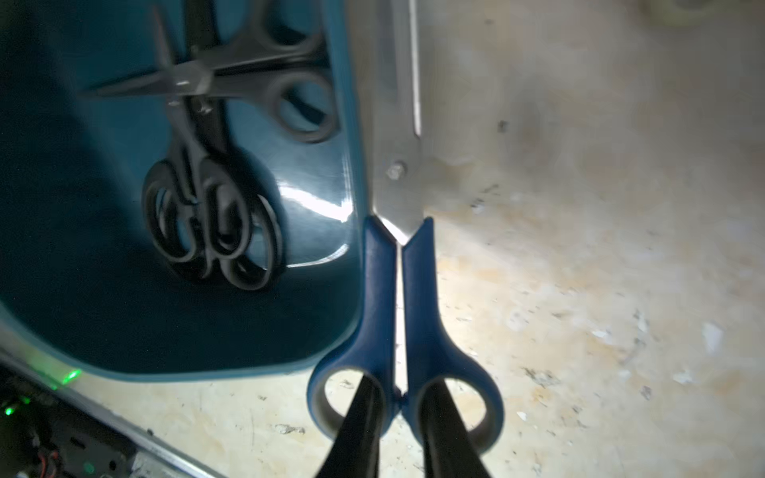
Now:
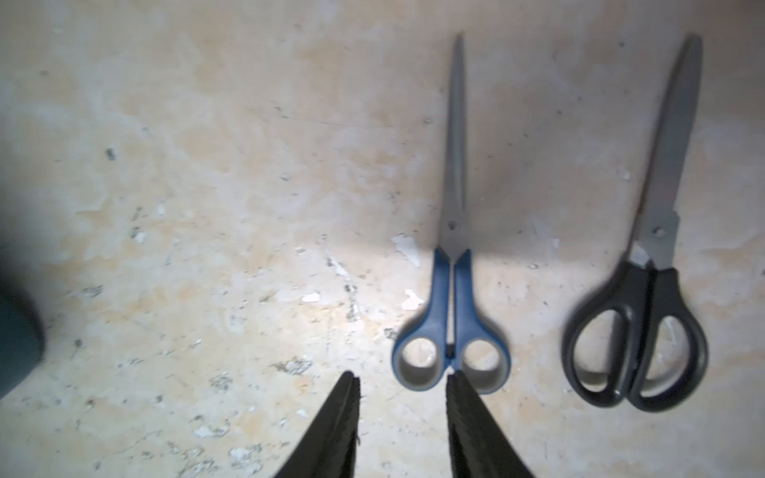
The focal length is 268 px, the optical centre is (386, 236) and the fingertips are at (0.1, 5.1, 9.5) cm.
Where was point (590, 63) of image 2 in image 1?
out of view
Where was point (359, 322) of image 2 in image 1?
[627, 371]
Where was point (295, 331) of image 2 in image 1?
[566, 353]
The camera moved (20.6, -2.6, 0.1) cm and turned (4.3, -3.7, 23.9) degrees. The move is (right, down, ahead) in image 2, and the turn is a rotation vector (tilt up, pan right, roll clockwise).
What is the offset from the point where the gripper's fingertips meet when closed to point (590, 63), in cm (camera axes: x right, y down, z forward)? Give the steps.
Match in image 1: out of view, so can't triangulate
Depth by eye: about 12.3 cm
Right of the camera: about 9.4 cm
Down from the camera: about -7.4 cm
From the fingertips = (right, down, depth) - fingertips = (9.4, -7.4, 12.3) - (0.1, 5.1, 9.5) = (9.3, -12.5, 2.8) cm
Between the fingers? no
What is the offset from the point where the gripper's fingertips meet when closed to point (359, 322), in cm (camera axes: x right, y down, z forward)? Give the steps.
Match in image 1: (627, 371)
Lens distortion: small
With the camera's turn undone = (627, 371) rotated by (-4.3, 3.7, -23.9) degrees = (710, 281)
Disparity in x = 710 - 359 = 351 px
Pixels from centre = 710 - 386 = 324 px
Depth = (focal length * move right - pixels from centre * move ahead) / disparity = (268 * 20.6 - 324 * 0.1) / 351 = (5520.8 - 32.4) / 351 = 5488.4 / 351 = 15.6 cm
Right of the camera: about -1.5 cm
Down from the camera: about 4.7 cm
From the fingertips = (right, down, depth) - fingertips = (-1.5, 4.7, 15.6) - (0.1, 5.1, 9.5) = (-1.6, -0.4, 6.1) cm
Between the fingers? no
